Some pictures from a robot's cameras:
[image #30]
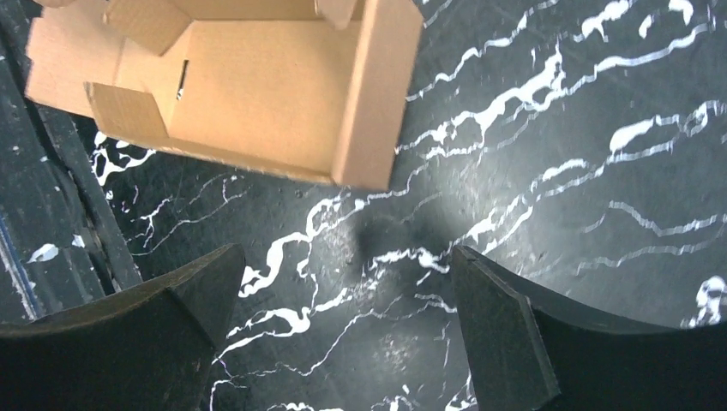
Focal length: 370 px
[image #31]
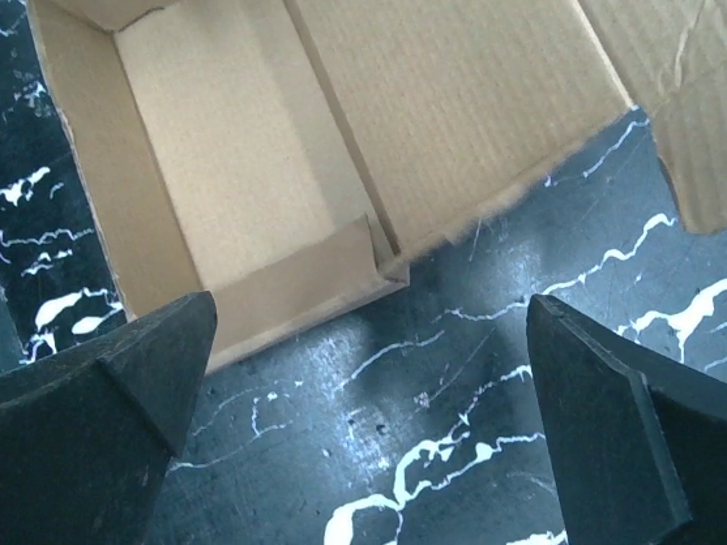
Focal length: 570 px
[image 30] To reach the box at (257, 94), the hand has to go left.
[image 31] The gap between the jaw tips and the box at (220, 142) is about 15.2 cm.
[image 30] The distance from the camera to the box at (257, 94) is 25.0 cm.
